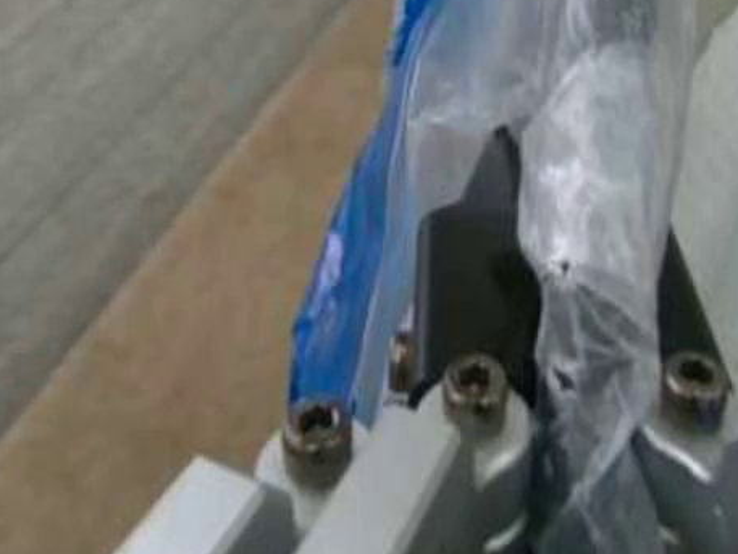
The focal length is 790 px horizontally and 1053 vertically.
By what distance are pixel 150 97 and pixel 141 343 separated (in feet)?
0.763

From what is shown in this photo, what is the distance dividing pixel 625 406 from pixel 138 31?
772mm

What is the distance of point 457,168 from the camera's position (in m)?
0.141

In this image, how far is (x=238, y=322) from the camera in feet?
1.861

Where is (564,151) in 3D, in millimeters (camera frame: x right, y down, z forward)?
(26, -13, 102)

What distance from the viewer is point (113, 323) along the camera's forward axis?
57.0cm

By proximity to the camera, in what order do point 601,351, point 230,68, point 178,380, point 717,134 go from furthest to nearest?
point 230,68 > point 178,380 > point 717,134 > point 601,351

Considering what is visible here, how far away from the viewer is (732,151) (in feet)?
0.468

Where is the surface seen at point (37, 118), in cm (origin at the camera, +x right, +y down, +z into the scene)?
(-28.3, -10.5, 70.7)

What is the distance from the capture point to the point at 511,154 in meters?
0.123

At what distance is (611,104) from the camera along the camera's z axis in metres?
0.101

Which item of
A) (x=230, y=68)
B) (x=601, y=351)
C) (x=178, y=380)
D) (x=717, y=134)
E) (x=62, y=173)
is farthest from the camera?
(x=230, y=68)

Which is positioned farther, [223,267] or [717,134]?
[223,267]

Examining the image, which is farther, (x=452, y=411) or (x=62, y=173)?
(x=62, y=173)

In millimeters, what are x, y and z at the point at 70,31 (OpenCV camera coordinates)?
(-289, -182, 791)

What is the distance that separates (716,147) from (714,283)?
0.064 feet

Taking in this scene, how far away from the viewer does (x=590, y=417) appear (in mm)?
92

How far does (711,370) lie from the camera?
9.2 centimetres

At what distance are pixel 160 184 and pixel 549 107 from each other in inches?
22.91

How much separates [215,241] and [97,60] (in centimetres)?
24.1

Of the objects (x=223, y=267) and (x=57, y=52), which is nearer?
(x=223, y=267)

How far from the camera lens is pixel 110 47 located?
0.773 metres

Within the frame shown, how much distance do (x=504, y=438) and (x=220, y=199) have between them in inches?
22.43
